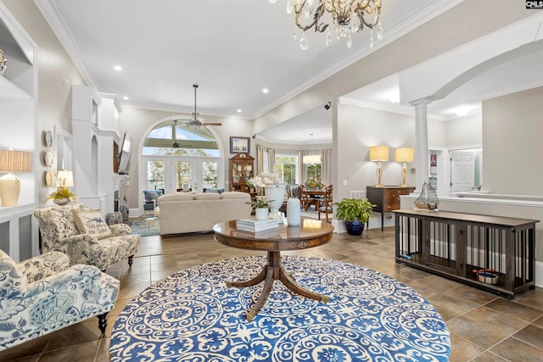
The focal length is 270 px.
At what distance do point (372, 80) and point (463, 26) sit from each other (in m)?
1.43

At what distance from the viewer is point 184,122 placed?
8.62m

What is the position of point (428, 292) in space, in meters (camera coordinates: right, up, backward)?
(1.55, -1.11, -2.62)

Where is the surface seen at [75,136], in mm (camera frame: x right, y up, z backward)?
(-3336, 753, -4523)

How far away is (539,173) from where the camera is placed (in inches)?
188

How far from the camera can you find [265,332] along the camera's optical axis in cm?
191

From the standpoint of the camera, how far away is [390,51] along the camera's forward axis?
410 centimetres

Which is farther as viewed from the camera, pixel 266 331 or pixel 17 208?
pixel 17 208

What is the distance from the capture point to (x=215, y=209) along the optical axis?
539 cm

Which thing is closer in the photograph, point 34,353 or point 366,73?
point 34,353

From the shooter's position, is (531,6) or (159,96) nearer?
(531,6)

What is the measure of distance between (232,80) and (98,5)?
9.57 feet

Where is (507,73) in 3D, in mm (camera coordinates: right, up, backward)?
(3986, 1817, -4473)

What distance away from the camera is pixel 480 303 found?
2414 mm

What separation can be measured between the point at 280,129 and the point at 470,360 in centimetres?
795

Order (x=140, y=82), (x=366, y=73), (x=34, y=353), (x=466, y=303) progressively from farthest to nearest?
(x=140, y=82) > (x=366, y=73) > (x=466, y=303) > (x=34, y=353)

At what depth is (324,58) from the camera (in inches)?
192

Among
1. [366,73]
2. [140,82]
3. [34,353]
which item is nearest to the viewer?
[34,353]

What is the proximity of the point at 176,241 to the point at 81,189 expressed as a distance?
1.84m

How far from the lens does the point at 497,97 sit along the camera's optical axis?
5383mm

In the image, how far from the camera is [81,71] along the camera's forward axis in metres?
5.09

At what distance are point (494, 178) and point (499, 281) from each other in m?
3.60

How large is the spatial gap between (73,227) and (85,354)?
5.45 feet
